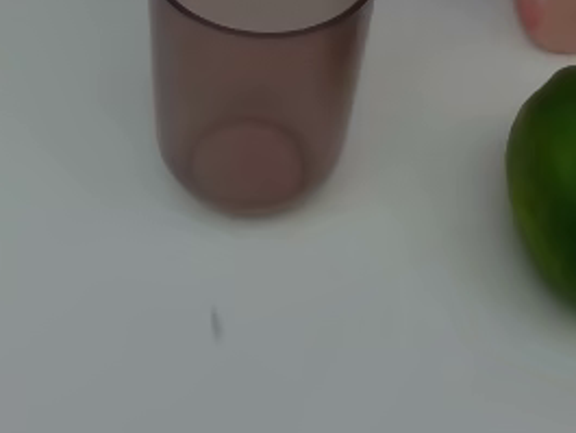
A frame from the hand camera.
(1) How far does the camera sit from the translucent mauve cup at (264, 44)?
Solution: I'd estimate 390 mm.
(2) Work out how far point (546, 333) is from the camera's viewpoint.
Solution: Estimated at 447 mm.
(3) What is the Euclidean distance between the translucent mauve cup at (264, 44) and point (477, 323)?
Solution: It's about 124 mm.
(4) Depth estimate for point (477, 323), please.
Solution: It's about 447 mm away.
(5) Depth reading at point (401, 255)?
Solution: Close to 461 mm.
(6) How far does the camera sit from point (548, 379)?
Solution: Maybe 436 mm.
